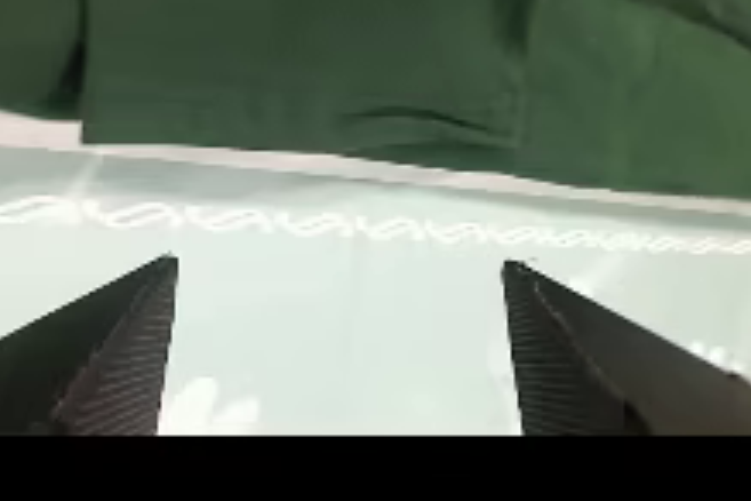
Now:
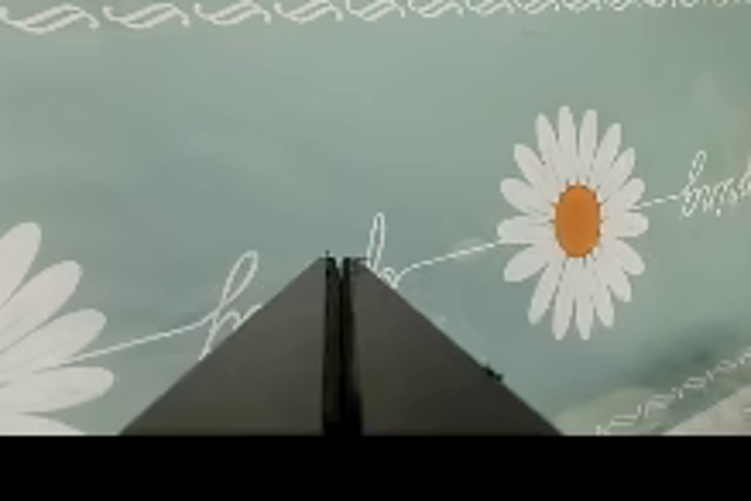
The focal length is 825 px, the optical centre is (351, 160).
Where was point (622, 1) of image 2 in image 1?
out of view
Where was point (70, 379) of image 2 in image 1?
out of view
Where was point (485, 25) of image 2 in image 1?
[651, 261]
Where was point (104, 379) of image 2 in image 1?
out of view
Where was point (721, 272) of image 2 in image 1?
out of view
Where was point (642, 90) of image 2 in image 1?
out of view
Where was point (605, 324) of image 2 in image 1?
out of view
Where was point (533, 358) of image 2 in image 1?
out of view
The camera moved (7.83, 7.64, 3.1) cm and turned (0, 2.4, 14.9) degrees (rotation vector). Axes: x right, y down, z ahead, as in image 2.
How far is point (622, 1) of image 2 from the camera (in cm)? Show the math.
Match in image 1: out of view, so can't triangulate
Depth ≈ 45.2 cm
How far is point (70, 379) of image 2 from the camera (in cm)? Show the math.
Match in image 1: out of view, so can't triangulate
Depth ≈ 27.4 cm
